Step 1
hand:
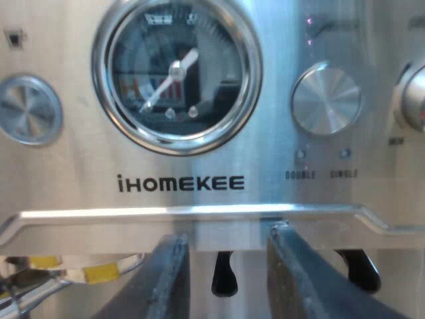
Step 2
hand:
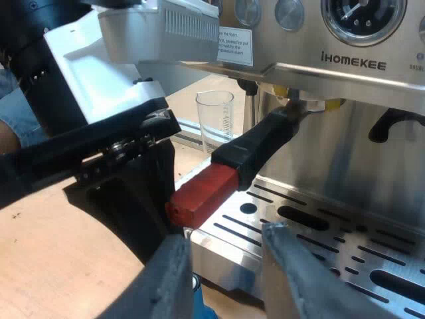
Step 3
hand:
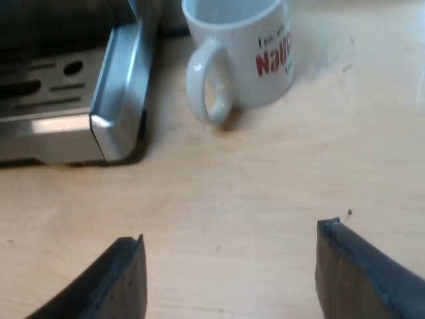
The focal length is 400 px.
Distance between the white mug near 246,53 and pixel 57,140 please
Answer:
16.8 cm
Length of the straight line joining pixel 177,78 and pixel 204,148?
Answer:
9.7 cm
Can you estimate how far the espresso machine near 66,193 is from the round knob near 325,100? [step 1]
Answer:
8.4 cm
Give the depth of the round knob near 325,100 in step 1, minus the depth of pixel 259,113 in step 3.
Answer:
-24.1 cm
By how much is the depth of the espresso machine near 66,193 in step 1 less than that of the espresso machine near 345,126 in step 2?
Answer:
25.7 cm
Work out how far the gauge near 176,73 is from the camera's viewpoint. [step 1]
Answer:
11.9 cm
